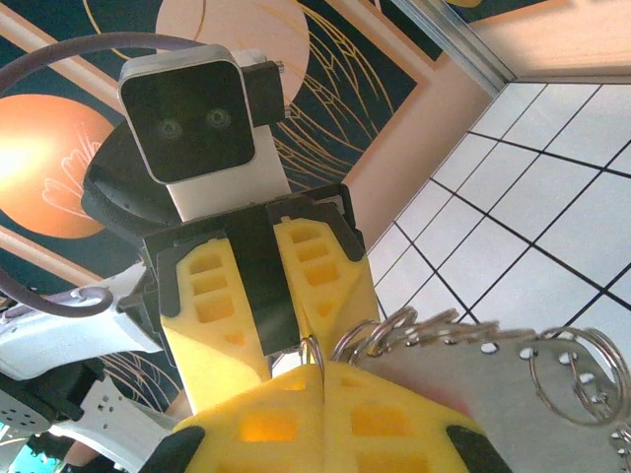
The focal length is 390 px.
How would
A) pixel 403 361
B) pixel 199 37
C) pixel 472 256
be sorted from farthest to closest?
pixel 199 37 > pixel 472 256 > pixel 403 361

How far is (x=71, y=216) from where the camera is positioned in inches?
28.55

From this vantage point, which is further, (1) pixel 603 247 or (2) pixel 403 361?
(1) pixel 603 247

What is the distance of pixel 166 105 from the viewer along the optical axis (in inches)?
5.54

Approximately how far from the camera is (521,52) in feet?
1.92

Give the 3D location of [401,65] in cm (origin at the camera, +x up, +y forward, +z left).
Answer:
(30.7, 67.9, -15.2)

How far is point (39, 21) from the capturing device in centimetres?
60.5

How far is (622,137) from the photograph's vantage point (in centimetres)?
39.5

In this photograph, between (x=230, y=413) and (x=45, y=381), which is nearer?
(x=230, y=413)

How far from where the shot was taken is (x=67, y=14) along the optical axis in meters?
0.60

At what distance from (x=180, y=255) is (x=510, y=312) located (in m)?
0.36

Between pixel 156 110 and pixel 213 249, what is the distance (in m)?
0.06

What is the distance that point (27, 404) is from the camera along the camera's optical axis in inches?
14.73

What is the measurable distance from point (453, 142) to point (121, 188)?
0.66m

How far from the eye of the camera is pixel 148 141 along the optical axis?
14.6 cm

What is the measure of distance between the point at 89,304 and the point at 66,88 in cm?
52.6

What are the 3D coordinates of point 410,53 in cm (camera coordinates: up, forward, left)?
(32.5, 67.2, -16.6)
